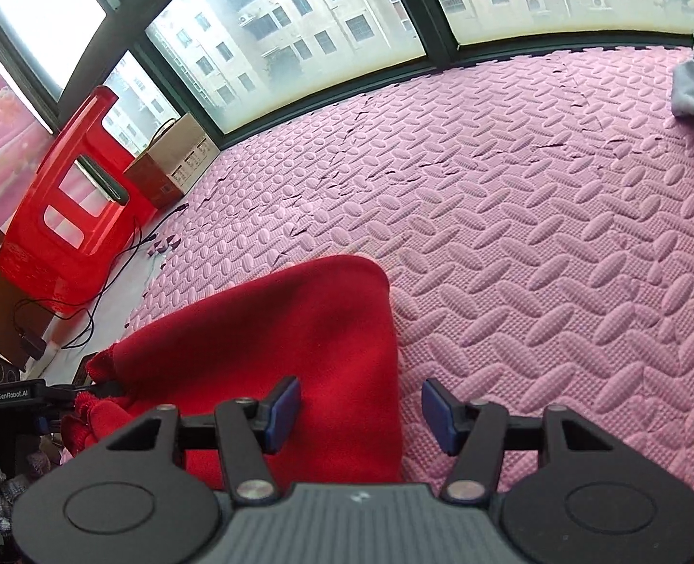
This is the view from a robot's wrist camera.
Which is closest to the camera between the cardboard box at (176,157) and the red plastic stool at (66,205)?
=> the cardboard box
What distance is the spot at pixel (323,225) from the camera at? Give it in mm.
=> It's about 337mm away.
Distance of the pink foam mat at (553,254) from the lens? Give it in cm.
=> 19.5cm from the camera.
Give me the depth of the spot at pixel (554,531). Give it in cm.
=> 3.8cm, roughly.
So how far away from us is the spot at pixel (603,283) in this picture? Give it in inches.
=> It's 6.5in away.
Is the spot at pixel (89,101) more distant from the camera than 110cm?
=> no
